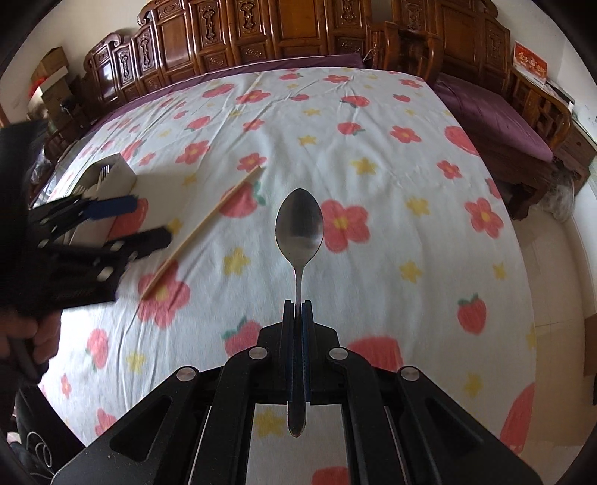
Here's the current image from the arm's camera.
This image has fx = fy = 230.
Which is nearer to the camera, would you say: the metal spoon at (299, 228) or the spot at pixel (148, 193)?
the metal spoon at (299, 228)
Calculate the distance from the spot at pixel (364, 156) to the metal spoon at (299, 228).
16.7 cm
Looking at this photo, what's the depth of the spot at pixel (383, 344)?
15.3 cm
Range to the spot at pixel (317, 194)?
22.4 cm
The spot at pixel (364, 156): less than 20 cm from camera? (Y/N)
N
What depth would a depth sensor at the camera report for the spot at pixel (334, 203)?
21.7 cm
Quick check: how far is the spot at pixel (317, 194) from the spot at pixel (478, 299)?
18.6 cm
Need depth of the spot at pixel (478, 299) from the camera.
15.5 cm
